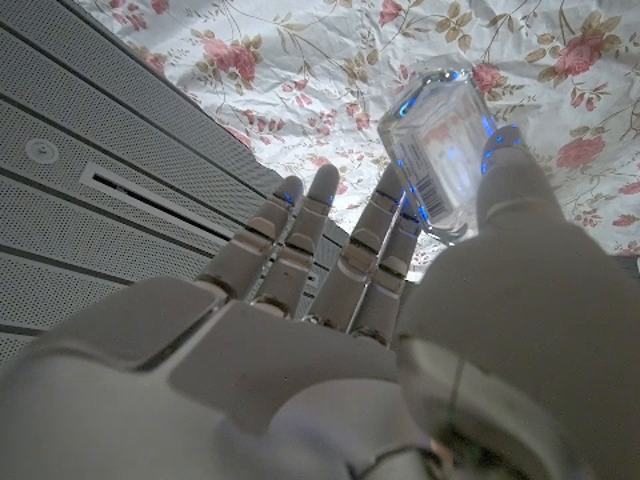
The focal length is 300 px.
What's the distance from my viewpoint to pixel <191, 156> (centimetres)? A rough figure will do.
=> Around 143 centimetres.
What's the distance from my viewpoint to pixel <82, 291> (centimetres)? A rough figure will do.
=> Around 114 centimetres.
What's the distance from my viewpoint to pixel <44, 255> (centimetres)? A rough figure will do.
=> Around 109 centimetres.
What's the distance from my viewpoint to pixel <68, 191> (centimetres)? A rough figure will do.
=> Around 115 centimetres.
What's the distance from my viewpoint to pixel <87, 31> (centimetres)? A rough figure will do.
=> Around 126 centimetres.
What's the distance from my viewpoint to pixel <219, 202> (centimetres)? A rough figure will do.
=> Around 149 centimetres.
